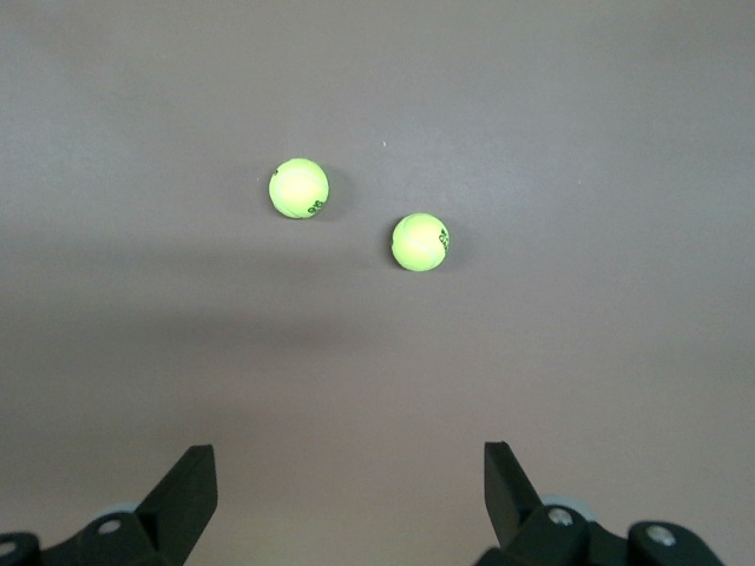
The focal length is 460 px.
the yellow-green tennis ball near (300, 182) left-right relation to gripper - left
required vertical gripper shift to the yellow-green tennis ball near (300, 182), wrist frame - 5 inches up
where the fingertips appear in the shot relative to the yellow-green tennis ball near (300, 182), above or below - below
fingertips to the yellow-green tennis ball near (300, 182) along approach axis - 14 inches
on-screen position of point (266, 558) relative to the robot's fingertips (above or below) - below
